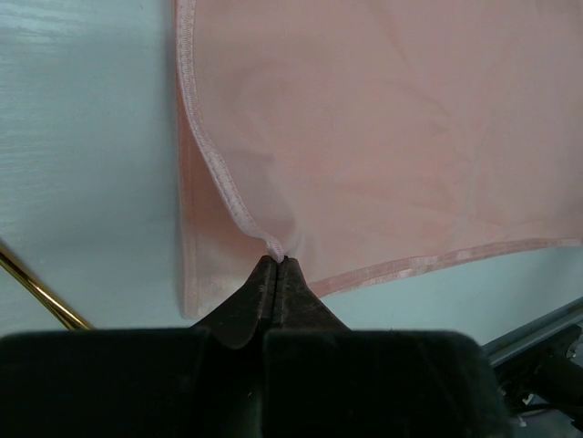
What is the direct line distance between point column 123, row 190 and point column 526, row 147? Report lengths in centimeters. 31.8 cm
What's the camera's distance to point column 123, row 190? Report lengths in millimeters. 161 mm
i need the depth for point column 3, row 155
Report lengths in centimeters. 13.6 cm
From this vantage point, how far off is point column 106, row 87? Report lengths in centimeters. 14.5 cm
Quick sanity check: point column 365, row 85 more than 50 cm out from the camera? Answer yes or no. no
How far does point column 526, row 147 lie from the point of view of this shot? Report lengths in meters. 0.306 m
